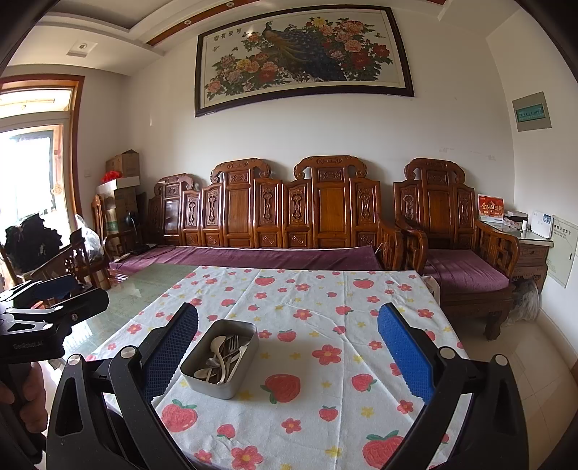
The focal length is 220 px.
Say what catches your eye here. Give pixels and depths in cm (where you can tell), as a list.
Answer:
- tin [220, 361]: 44.3 cm
- bright doorway [28, 173]

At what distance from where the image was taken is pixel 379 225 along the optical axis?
143.3 cm

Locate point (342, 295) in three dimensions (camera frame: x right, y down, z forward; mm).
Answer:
(187, 175, 729)

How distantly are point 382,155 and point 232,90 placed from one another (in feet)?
4.274

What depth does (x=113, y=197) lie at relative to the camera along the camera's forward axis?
1.584 metres

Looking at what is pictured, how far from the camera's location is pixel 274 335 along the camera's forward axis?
0.559 m

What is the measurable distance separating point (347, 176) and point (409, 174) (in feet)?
1.510

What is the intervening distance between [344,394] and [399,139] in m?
1.606

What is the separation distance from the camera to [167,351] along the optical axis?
2.99 inches

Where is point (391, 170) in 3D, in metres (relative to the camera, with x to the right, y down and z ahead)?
(0.752, -0.534, 1.422)

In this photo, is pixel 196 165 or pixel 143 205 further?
pixel 143 205

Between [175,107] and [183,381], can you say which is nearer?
[183,381]

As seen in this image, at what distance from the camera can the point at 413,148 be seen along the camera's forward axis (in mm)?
1335

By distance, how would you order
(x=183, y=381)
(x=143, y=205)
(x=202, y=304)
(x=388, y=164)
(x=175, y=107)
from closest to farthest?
(x=183, y=381) < (x=202, y=304) < (x=388, y=164) < (x=175, y=107) < (x=143, y=205)

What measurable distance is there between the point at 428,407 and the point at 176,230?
2.098 metres

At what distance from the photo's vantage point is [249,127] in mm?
1568

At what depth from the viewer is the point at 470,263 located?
1.004 metres

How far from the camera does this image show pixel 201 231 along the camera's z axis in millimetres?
1776
